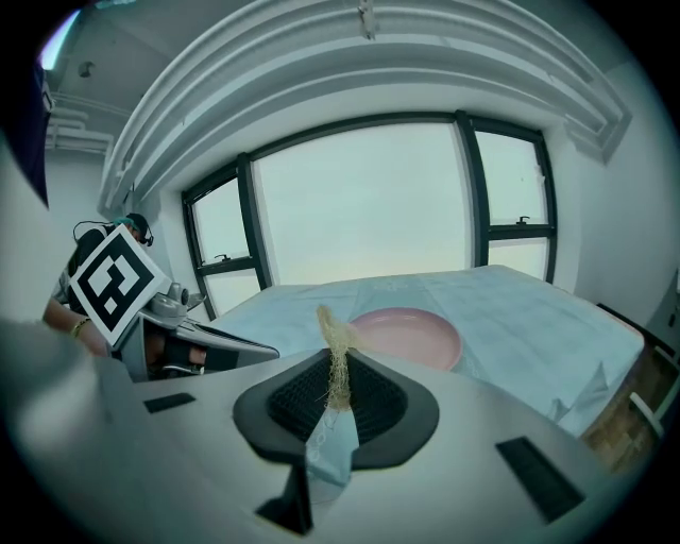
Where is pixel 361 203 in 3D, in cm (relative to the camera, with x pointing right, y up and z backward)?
(15.9, 47.8, -107.2)

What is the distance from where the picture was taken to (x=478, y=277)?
0.581 m

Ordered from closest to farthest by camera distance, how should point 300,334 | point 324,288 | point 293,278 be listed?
point 300,334
point 324,288
point 293,278

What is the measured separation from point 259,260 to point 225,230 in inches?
20.80

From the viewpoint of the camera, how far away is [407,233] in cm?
107.0

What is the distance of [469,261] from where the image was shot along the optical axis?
40.48 inches

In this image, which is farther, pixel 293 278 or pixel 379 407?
pixel 293 278

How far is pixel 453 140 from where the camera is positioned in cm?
81.6

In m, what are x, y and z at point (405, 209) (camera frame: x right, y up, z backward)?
(0.461, 0.429, -1.030)

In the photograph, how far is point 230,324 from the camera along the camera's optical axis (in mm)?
510

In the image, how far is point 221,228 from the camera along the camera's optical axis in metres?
1.295

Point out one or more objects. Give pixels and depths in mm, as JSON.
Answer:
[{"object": "plate", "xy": [409, 335], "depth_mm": 345}]

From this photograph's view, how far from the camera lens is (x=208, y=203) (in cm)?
124.5

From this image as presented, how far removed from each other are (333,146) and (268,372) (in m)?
1.329

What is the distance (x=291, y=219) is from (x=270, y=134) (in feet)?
2.157

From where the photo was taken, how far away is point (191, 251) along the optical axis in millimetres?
1343

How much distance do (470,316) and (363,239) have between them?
87.2cm

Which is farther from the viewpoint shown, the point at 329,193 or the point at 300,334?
the point at 329,193
